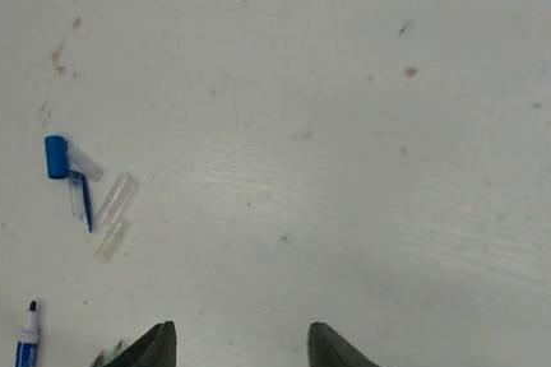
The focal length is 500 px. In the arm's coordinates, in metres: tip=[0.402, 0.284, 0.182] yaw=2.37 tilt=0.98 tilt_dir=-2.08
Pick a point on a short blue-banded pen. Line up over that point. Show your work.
Short blue-banded pen: pixel (26, 353)
Going straight down, the gripper lands at: (344, 295)
Error right in the image ~ -0.235 m
Error up in the image ~ -0.046 m
Image right, in the arm's axes = (cos(yaw), sin(yaw)) = (cos(2.37), sin(2.37)) = (-0.717, 0.697)
Image up, in the arm's axes = (-sin(yaw), cos(yaw)) = (-0.697, -0.717)
Move = error right * image right + error up * image up = -0.235 * (-0.717, 0.697) + (-0.046) * (-0.697, -0.717) = (0.201, -0.131) m
Goal = tip + move = (0.402, 0.284) + (0.201, -0.131) = (0.603, 0.153) m
Length of the move = sqrt(0.201**2 + (-0.131)**2) = 0.240 m
Lined up before the move (within 0.02 m)? 0.240 >= 0.02, so no
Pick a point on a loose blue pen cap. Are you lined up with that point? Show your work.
Loose blue pen cap: pixel (58, 156)
Going straight down, the gripper lands at: (344, 295)
Error right in the image ~ -0.209 m
Error up in the image ~ 0.101 m
Image right, in the arm's axes = (cos(yaw), sin(yaw)) = (cos(2.37), sin(2.37)) = (-0.717, 0.697)
Image up, in the arm's axes = (-sin(yaw), cos(yaw)) = (-0.697, -0.717)
Move = error right * image right + error up * image up = -0.209 * (-0.717, 0.697) + 0.101 * (-0.697, -0.717) = (0.079, -0.218) m
Goal = tip + move = (0.402, 0.284) + (0.079, -0.218) = (0.481, 0.066) m
Length of the move = sqrt(0.079**2 + (-0.218)**2) = 0.232 m
Lined up (within 0.02 m)? 0.232 >= 0.02, so no
